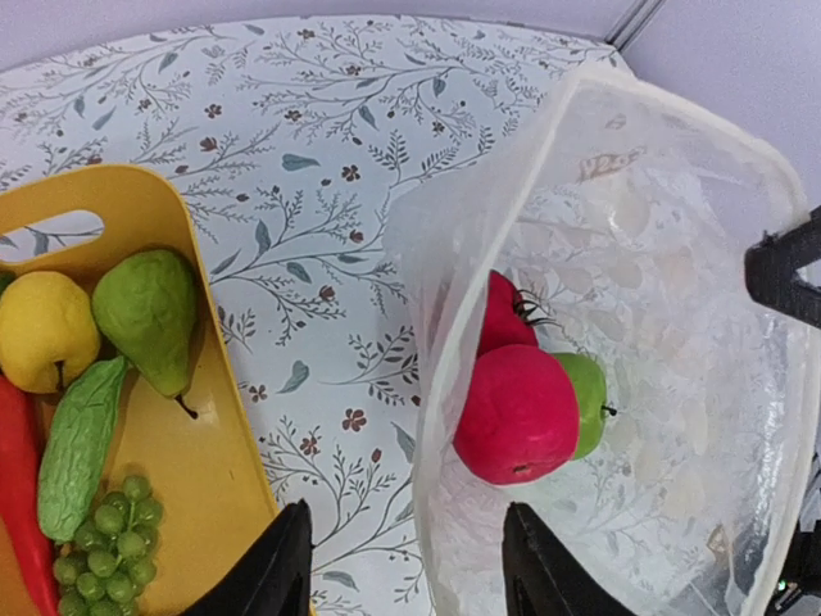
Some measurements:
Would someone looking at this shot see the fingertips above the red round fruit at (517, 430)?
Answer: No.
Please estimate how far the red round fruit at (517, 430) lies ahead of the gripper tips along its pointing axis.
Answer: Looks like 96 mm.
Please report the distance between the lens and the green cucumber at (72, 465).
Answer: The green cucumber at (72, 465) sits about 196 mm away.
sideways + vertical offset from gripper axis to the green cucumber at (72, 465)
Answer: The alignment correction needed for the green cucumber at (72, 465) in gripper coordinates is 200 mm left and 85 mm down.
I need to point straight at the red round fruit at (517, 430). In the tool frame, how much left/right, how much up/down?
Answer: The sideways and vertical offset from the gripper's axis to the red round fruit at (517, 430) is 54 mm right and 58 mm down.
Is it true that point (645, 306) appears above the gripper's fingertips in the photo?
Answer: Yes.
